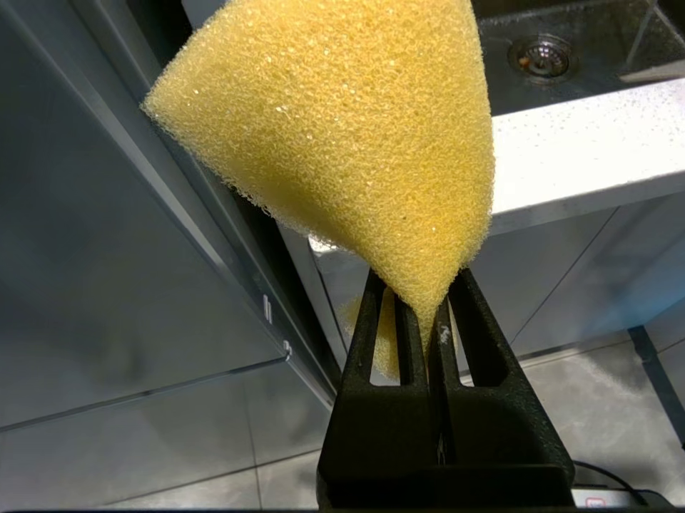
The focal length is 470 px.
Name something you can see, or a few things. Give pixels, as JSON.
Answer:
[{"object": "yellow sponge", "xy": [350, 143]}]

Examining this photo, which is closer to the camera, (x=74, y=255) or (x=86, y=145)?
(x=86, y=145)

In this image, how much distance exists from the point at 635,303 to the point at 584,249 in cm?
41.2

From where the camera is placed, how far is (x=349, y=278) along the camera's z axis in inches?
17.10

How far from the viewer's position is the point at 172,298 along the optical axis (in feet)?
1.17

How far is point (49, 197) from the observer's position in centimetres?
24.7

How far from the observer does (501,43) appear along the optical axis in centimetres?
78.4

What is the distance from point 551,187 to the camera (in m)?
0.39

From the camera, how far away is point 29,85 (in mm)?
193

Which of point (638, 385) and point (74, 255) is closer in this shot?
point (74, 255)

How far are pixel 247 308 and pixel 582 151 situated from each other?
322mm

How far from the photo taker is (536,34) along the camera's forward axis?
2.567 feet

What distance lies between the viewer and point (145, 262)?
1.021ft

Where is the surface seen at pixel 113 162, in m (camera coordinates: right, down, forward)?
(-0.111, -0.046, 0.235)

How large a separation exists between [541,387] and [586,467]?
0.679ft

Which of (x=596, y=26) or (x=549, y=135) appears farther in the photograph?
(x=596, y=26)

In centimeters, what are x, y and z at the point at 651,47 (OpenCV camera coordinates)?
(51.6, -35.1, 73.4)

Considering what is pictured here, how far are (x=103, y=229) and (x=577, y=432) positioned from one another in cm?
118.4
